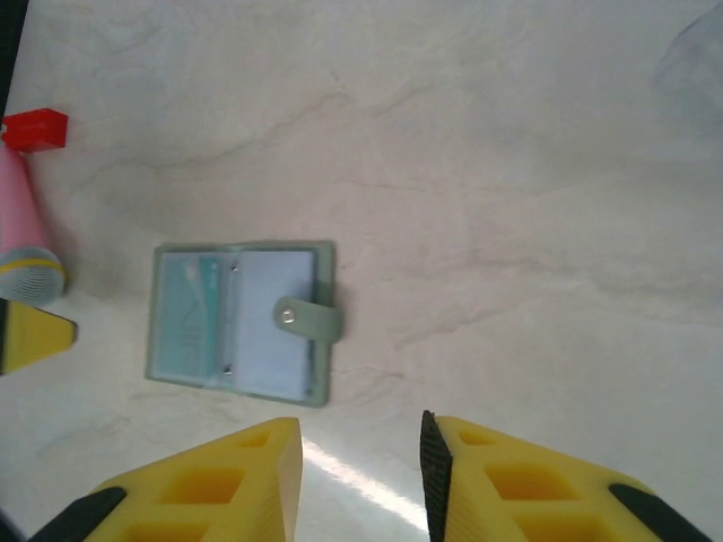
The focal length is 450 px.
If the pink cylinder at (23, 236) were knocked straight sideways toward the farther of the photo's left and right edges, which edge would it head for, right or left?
right
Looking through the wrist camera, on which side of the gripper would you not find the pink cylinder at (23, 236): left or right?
right
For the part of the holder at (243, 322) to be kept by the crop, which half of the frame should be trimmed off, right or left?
right
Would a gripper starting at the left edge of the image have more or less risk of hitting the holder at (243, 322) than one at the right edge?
more
